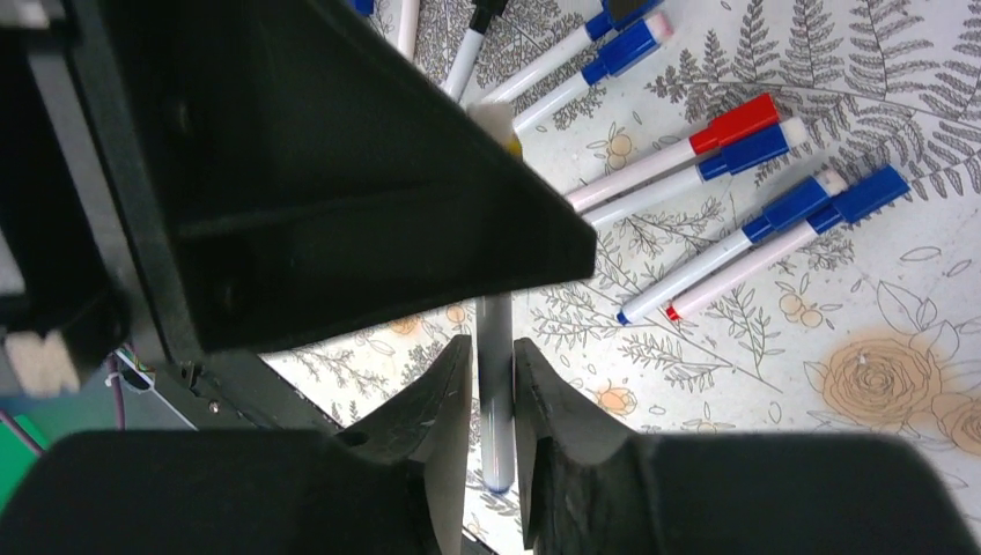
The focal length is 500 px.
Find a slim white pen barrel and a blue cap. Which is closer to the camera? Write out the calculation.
Slim white pen barrel: pixel (723, 251), depth ≈ 22.1 cm
Blue cap: pixel (884, 185), depth ≈ 18.7 cm
Comparison: 18.7 < 22.1
Answer: blue cap
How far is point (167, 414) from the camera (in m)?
0.475
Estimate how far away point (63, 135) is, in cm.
6.2
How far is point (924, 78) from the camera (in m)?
0.184
